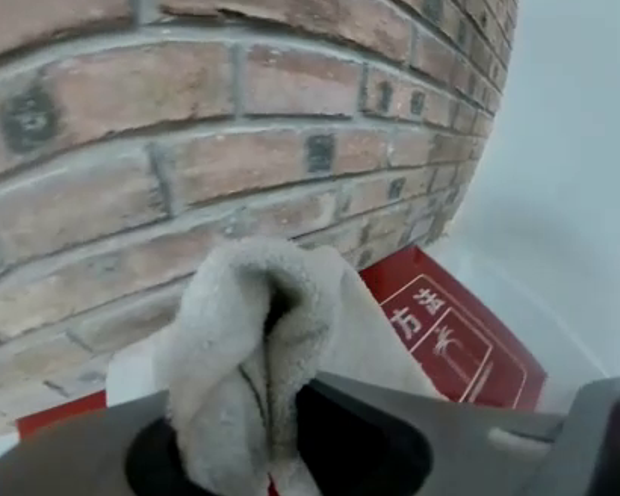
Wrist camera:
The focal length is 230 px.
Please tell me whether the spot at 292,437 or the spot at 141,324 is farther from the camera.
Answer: My answer is the spot at 141,324.
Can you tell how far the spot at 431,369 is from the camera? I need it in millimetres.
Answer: Depth: 133 millimeters.
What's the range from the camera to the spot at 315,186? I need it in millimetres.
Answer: I'd estimate 222 millimeters.
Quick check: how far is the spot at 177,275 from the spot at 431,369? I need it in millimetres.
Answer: 206 millimeters
